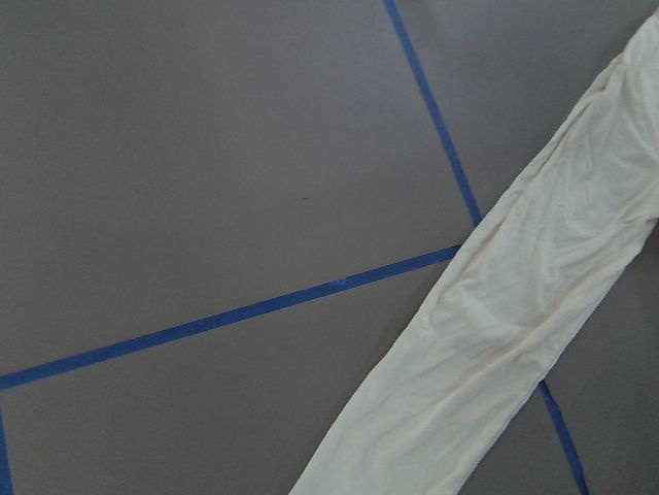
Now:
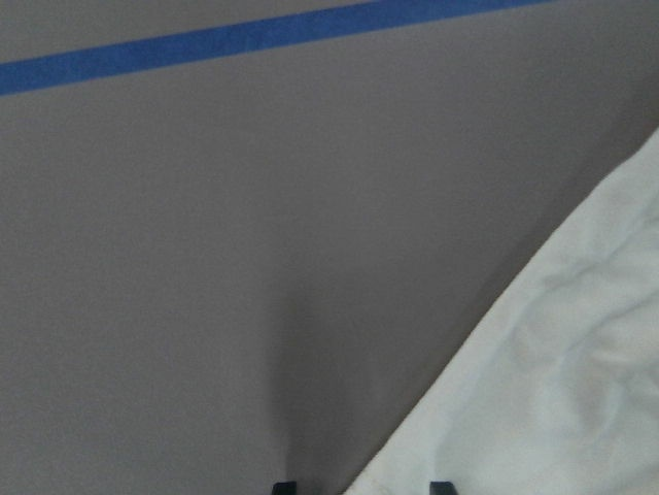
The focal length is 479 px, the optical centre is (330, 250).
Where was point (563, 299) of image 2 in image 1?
[376, 440]
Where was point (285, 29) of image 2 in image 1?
[228, 314]
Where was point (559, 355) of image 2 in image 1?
[376, 471]
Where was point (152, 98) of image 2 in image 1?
[163, 354]
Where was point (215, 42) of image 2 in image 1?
[194, 324]
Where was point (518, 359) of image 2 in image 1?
[354, 475]
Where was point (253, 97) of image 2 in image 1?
[213, 349]
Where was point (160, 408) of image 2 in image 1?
out of view
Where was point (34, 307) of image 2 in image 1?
[104, 467]
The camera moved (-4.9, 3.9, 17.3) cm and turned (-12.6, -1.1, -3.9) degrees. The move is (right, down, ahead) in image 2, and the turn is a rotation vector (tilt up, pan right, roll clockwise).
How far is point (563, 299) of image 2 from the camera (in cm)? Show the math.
In image 1: (376, 440)
Lens distortion: small
Corrected for the turn = (376, 440) rotated by (12.6, 1.1, 3.9) degrees = (373, 329)
Shift in x = 373 - 563 = -190 px
Pixels from centre = 373 - 330 = 43 px
Depth = (focal length * move right - pixels from centre * move ahead) / shift = (479 * (-4.9) - 43 * 17.3) / (-190) = (-2347.1 - 743.9) / (-190) = -3091 / (-190) = 16.3 cm
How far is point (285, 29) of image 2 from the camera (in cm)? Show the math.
In image 1: (228, 314)
Lens distortion: small
Corrected for the turn = (228, 314) rotated by (12.6, 1.1, 3.9) degrees = (237, 201)
Shift in y = 201 - 29 = 172 px
Pixels from centre = 201 - 250 = -49 px
Depth = (focal length * move down - pixels from centre * move ahead) / shift = (479 * 3.9 - (-49) * 17.3) / 172 = (1868.1 - (-847.7)) / 172 = 2715.8 / 172 = 15.8 cm
